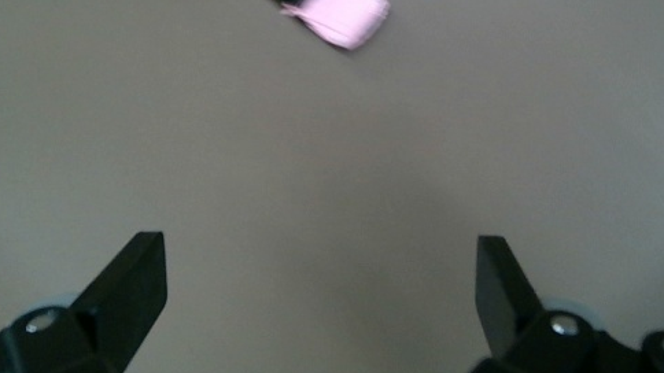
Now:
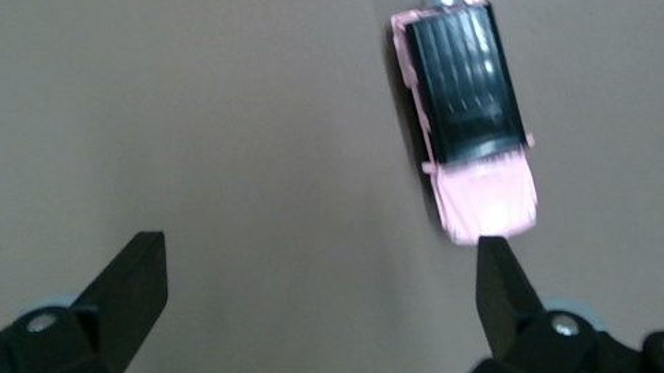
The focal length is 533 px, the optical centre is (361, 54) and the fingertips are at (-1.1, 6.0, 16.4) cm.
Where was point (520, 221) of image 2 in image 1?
[373, 7]
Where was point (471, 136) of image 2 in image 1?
out of view
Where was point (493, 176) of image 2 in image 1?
out of view
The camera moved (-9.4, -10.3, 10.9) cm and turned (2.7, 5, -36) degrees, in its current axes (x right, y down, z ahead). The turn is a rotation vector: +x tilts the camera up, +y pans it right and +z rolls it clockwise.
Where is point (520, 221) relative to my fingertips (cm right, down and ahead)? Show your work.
Same point in image 1: (373, 7)
Lens distortion: small
Corrected for the turn = (373, 7) rotated by (-2.7, -5, 36) degrees = (347, 32)
Disparity in y = 32 - 221 = -189 px
Pixels from centre = 32 - 54 = -22 px
Depth = (focal length * move down - pixels from centre * move ahead) / disparity = (533 * (-10.3) - (-22) * 10.9) / (-189) = (-5489.9 - (-239.8)) / (-189) = -5250.1 / (-189) = 27.8 cm
Right of the camera = (x - centre x) * depth / focal length = (520 - 361) * 27.8 / 533 = 8.3 cm
Down from the camera = (y - centre y) * depth / focal length = (221 - 54) * 27.8 / 533 = 8.7 cm
From the fingertips = (right, down, depth) - fingertips = (8.3, 8.7, 27.8) - (-1.1, 6.0, 16.4) = (9.4, 2.7, 11.4) cm
Is that point where the fingertips would close? no
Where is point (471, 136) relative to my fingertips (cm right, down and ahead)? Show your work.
Same point in image 1: out of view, so can't triangulate
Estimated depth: about 26.4 cm
Right of the camera = (x - centre x) * depth / focal length = (471 - 361) * 26.4 / 533 = 5.4 cm
Down from the camera = (y - centre y) * depth / focal length = (136 - 54) * 26.4 / 533 = 4.1 cm
From the fingertips = (right, down, depth) - fingertips = (5.4, 4.1, 26.4) - (-1.1, 6.0, 16.4) = (6.5, -1.9, 10.0) cm
Is that point where the fingertips would close? no
